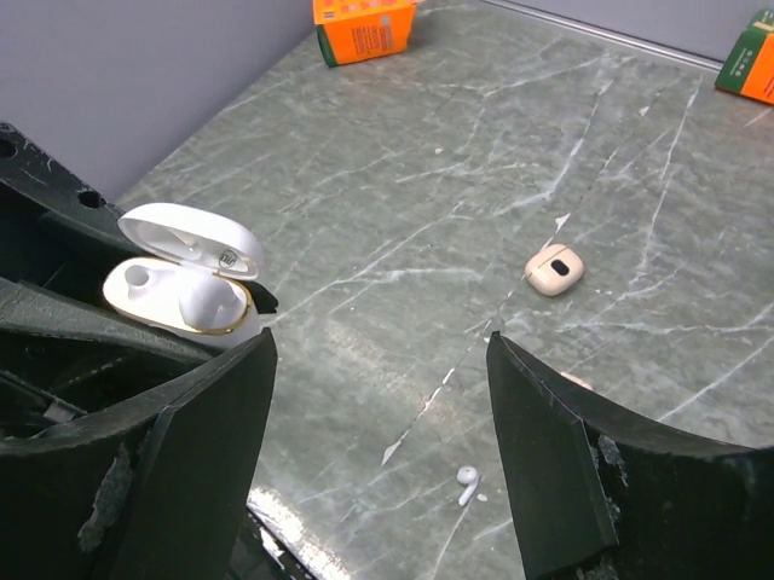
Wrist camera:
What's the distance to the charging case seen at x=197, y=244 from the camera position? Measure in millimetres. 164
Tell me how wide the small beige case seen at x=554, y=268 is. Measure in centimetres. 5.2
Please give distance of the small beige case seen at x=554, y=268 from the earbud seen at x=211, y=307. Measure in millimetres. 374
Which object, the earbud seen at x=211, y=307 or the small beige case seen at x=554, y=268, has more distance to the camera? small beige case
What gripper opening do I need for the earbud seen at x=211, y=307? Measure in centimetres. 1.8
